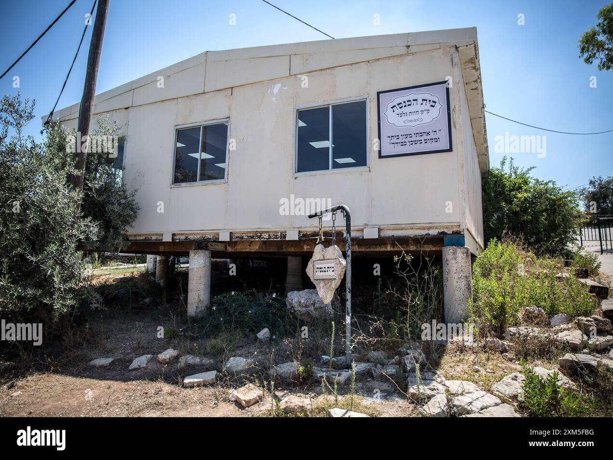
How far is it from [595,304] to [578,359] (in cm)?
230

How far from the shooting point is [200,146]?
26.4ft

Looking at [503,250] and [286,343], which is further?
[503,250]

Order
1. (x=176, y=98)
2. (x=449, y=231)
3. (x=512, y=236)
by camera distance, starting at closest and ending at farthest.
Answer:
(x=449, y=231) → (x=176, y=98) → (x=512, y=236)

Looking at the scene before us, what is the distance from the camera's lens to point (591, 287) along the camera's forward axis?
632 centimetres

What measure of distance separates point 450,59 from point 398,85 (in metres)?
0.91

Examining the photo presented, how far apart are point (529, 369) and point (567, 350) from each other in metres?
1.51

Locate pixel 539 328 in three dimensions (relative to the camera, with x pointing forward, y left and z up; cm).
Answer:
(514, -331, -140)

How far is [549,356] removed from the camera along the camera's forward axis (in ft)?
14.6

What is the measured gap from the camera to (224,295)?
7943 mm

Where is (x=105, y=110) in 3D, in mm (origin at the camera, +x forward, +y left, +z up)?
(9373, 5227, 3107)

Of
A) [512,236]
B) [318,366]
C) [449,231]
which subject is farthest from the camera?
[512,236]

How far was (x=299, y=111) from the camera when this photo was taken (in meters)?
7.25

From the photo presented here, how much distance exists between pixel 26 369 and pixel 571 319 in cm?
835

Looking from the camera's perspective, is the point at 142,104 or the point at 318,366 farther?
the point at 142,104

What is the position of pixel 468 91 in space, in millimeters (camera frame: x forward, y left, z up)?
(7703, -3441, 2944)

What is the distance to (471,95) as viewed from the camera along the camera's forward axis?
25.8ft

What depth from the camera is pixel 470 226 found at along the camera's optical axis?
680 cm

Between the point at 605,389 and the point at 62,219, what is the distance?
7751 mm

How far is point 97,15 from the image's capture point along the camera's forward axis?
276 inches

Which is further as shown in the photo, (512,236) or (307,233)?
(512,236)

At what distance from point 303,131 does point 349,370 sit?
4646mm

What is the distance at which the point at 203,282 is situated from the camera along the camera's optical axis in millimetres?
7723
